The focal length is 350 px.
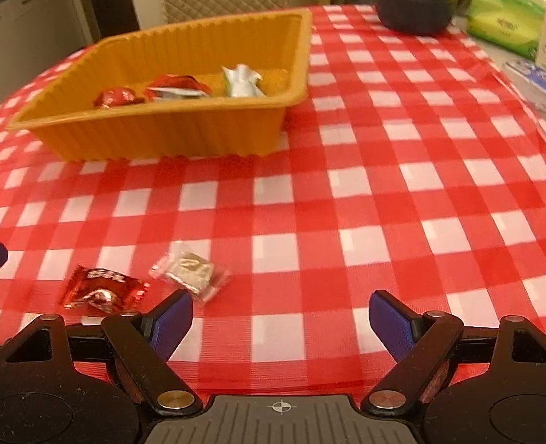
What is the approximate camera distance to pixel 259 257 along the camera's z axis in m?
0.222

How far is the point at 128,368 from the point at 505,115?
363 mm

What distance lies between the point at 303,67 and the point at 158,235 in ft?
0.520

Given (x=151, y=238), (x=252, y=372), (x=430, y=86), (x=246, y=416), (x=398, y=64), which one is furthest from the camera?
(x=398, y=64)

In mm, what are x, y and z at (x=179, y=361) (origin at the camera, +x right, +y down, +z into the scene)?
(-51, 76, 181)

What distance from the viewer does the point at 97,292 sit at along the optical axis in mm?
198

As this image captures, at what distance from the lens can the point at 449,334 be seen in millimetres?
79

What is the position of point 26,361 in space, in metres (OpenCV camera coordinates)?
(-0.060, 0.034, 0.067)

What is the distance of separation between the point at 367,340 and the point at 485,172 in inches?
6.65

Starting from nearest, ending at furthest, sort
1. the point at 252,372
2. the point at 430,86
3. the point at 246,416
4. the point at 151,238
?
the point at 246,416, the point at 252,372, the point at 151,238, the point at 430,86

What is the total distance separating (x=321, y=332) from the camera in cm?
18.4

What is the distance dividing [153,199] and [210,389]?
0.154 m

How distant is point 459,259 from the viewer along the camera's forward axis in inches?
7.93

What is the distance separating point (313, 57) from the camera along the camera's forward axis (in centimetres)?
40.0

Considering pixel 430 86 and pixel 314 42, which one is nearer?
pixel 430 86

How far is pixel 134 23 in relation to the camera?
268.8 cm

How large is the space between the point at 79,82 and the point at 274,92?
0.225 m

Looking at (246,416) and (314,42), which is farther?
(314,42)

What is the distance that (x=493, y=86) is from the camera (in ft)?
1.047

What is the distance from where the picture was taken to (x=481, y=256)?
20.0cm

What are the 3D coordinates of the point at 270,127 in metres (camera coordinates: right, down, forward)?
(-0.002, -0.069, 0.255)

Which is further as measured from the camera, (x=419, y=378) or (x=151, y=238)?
(x=151, y=238)

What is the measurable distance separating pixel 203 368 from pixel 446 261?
154 mm
